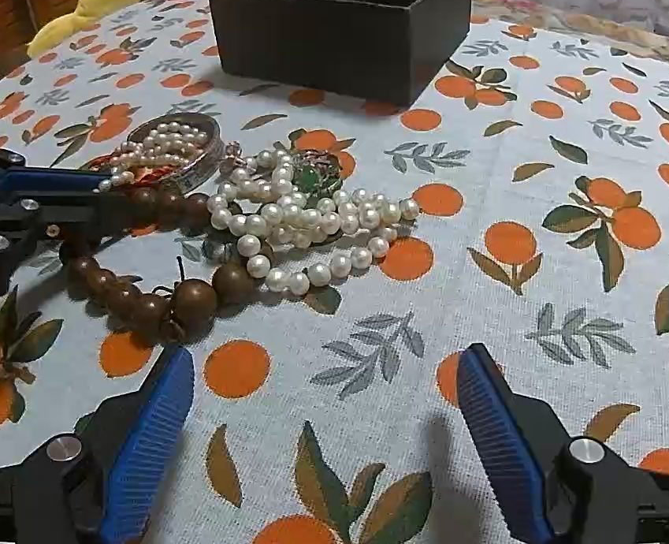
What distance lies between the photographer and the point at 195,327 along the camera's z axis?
6.07 inches

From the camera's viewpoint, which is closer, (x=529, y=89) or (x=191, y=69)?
(x=529, y=89)

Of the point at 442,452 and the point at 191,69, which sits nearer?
the point at 442,452

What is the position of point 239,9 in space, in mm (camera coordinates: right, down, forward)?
(-54, -149, 244)

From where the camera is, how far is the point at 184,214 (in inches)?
7.33

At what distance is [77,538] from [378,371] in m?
0.103

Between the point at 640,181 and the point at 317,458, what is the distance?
18.8 cm

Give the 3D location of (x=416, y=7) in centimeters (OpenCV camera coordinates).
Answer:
(4.0, -12.6, 20.7)

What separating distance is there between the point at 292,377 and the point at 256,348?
0.016 meters

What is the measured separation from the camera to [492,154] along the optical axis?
213 mm

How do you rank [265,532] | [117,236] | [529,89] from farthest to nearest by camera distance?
[529,89], [117,236], [265,532]

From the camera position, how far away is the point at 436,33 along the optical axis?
24.5cm

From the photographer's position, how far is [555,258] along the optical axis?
169mm

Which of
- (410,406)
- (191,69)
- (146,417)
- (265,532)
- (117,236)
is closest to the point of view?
(146,417)

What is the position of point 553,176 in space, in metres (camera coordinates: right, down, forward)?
(0.099, -0.042, 0.200)

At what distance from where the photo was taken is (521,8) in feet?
3.716

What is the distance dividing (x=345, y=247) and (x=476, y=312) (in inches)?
2.08

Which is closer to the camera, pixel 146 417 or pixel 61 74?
pixel 146 417

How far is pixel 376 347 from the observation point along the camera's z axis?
0.151m

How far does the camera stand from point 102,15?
1.839 feet

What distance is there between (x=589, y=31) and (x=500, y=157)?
3.778 feet

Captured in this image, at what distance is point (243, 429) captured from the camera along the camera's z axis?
13.5 centimetres

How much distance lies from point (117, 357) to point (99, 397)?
0.053 ft
